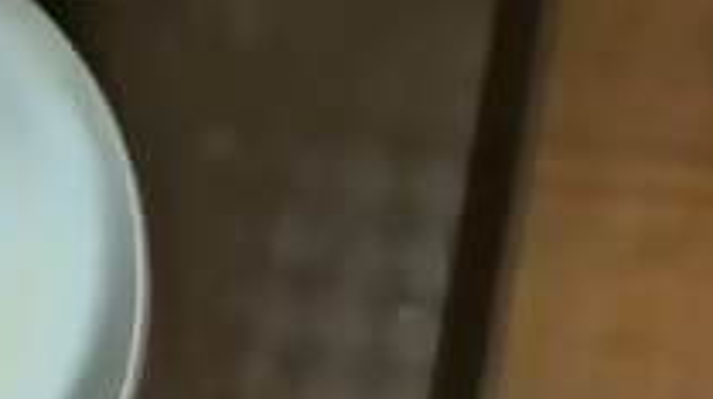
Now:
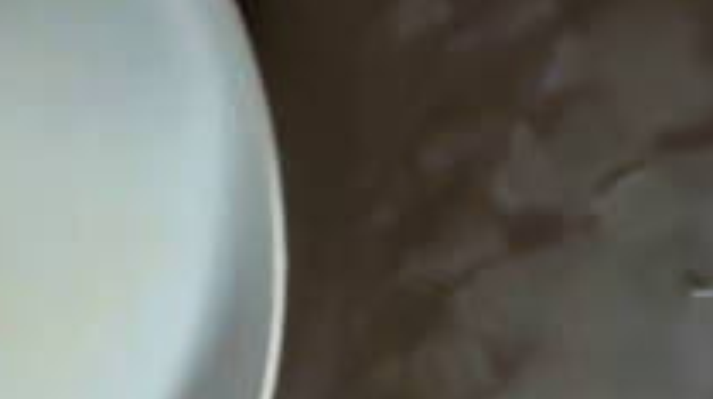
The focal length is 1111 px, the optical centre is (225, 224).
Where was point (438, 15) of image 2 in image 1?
[235, 142]
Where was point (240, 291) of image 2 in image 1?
[112, 317]
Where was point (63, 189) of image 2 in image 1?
out of view
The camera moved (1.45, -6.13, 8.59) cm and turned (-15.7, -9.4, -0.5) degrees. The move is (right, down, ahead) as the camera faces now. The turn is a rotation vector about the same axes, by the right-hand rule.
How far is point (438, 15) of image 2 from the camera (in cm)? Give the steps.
Match in image 1: (235, 142)
Lens distortion: small
With the camera's turn undone = (235, 142) rotated by (15.7, 9.4, 0.5) degrees = (429, -182)
Shift in y = -182 − 15 = -197 px
Pixels from centre = -182 − 224 = -406 px
Depth = (focal length × move down − pixels from centre × move ahead) / shift = (1111 × (-6.13) − (-406) × 8.59) / (-197) = (-6810.43 − (-3487.54)) / (-197) = -3322.89 / (-197) = 16.9 cm
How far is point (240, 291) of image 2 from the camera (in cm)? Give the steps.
Match in image 1: (112, 317)
Lens distortion: small
With the camera's turn undone = (112, 317) rotated by (15.7, 9.4, 0.5) degrees = (296, 9)
Shift in y = 9 − 291 = -282 px
Pixels from centre = 9 − 224 = -215 px
Depth = (focal length × move down − pixels from centre × move ahead) / shift = (1111 × (-6.13) − (-215) × 8.59) / (-282) = (-6810.43 − (-1846.85)) / (-282) = -4963.58 / (-282) = 17.6 cm
